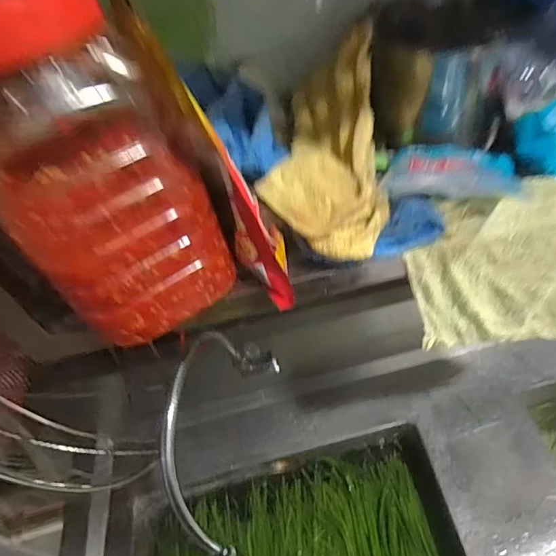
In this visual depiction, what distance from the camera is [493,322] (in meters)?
0.436

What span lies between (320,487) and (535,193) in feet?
2.149

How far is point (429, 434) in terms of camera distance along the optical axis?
2.396ft

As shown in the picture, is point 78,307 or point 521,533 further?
point 521,533

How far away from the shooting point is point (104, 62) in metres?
0.291

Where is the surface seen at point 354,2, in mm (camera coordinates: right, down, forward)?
(91, -305, 534)

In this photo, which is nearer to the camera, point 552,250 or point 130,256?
point 130,256

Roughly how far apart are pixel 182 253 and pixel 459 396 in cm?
65.4

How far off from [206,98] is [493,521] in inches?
26.68

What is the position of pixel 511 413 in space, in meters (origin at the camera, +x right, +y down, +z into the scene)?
(0.418, 0.243, 0.728)

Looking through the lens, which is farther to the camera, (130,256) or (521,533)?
(521,533)

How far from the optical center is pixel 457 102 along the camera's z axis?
16.88 inches

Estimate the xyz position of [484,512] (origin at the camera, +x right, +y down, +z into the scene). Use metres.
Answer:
(0.321, 0.365, 0.624)

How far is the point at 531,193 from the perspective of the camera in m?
0.373

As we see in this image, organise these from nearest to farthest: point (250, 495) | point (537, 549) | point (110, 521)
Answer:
point (537, 549) → point (110, 521) → point (250, 495)

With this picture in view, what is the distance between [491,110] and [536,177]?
0.301 feet

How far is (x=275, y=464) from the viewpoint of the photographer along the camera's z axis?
2.692ft

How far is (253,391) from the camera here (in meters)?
0.834

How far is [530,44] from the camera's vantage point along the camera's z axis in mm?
377

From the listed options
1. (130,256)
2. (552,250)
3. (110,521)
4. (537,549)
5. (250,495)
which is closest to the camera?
(130,256)

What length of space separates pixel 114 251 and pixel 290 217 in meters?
0.126

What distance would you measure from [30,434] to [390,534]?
22.19 inches

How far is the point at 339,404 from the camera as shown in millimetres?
860
